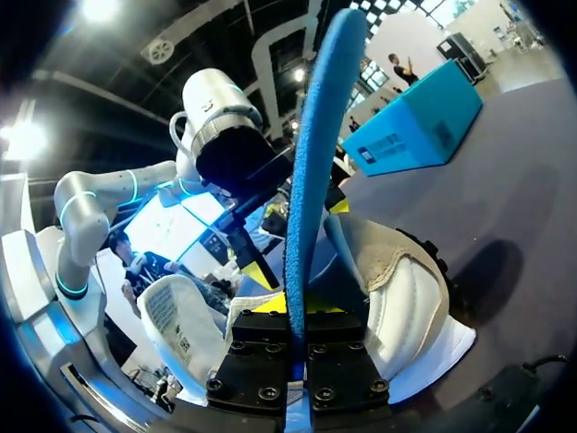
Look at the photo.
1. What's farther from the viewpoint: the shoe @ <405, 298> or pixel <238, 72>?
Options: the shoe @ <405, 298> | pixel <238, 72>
pixel <238, 72>
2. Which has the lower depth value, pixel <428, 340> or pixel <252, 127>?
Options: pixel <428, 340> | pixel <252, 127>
pixel <428, 340>
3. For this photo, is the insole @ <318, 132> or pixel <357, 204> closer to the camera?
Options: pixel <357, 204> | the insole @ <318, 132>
the insole @ <318, 132>
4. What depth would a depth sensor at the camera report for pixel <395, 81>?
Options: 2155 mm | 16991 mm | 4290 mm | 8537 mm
4290 mm
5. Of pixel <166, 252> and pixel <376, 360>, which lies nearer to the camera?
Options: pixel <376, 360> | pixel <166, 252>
pixel <376, 360>
